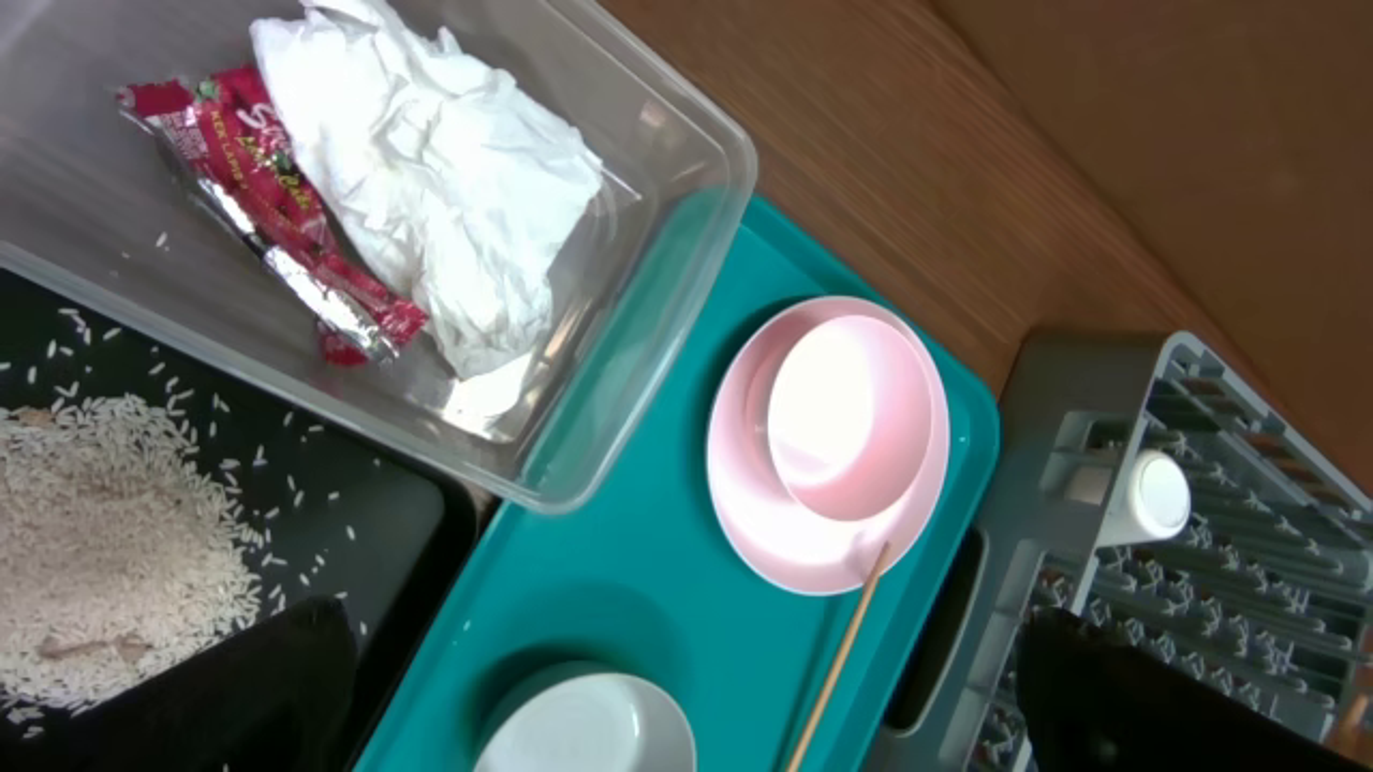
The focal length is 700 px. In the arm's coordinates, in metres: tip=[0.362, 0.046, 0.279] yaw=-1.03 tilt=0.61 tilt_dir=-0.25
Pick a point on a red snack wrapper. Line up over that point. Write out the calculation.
Red snack wrapper: pixel (222, 127)
Where the gripper would land: (449, 447)
Gap right in the picture ≈ -0.084 m
Gap up in the picture ≈ 0.128 m
Picture right, in the arm's axes = (cos(yaw), sin(yaw)) = (cos(-1.03), sin(-1.03)) = (0.515, -0.857)
Picture up, in the arm's axes = (-sin(yaw), cos(yaw)) = (0.857, 0.515)
Move = gap right × picture right + gap up × picture up = -0.084 × (0.515, -0.857) + 0.128 × (0.857, 0.515) = (0.066, 0.138) m
New position = tip + move = (0.362, 0.046) + (0.066, 0.138) = (0.428, 0.184) m
Distance to move = √(0.066² + 0.138²) = 0.153 m
Lined up to begin with (within 0.02 m)? 0.153 ≥ 0.02, so no
